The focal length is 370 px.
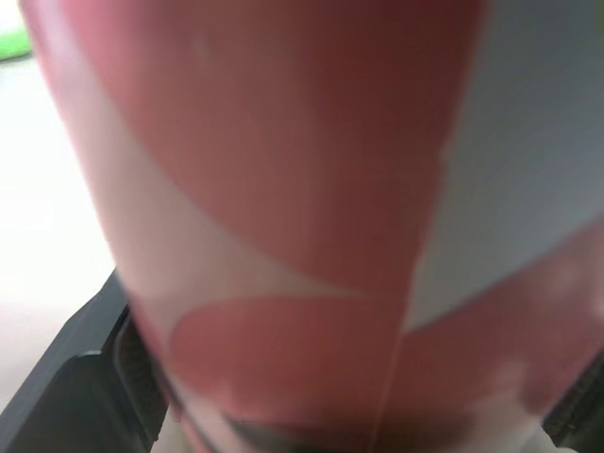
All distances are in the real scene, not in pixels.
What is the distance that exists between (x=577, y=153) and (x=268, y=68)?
0.036 metres

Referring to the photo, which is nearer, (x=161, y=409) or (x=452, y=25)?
(x=452, y=25)

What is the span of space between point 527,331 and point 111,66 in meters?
0.068

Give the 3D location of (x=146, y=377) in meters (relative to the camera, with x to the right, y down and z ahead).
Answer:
(-0.027, 0.027, 0.065)

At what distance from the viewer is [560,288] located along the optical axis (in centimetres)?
5.2

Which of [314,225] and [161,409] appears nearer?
[314,225]

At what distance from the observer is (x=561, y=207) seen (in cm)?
4.6

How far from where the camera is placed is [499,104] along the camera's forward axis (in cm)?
3.9

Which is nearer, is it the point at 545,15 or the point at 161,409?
the point at 545,15

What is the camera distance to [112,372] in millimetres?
59

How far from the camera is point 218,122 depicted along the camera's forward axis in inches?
1.70

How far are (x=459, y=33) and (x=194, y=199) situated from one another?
36mm

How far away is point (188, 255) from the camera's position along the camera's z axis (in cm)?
5.5

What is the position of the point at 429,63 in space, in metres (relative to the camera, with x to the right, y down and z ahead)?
(0.013, -0.016, 0.036)

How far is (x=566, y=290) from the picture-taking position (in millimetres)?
52

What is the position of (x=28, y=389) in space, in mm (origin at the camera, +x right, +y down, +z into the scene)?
(-40, 24, 54)

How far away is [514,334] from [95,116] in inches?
2.64

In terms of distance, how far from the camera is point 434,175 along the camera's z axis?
4.2cm

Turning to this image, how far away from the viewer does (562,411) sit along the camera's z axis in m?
0.064

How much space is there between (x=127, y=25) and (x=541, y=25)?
0.145 feet
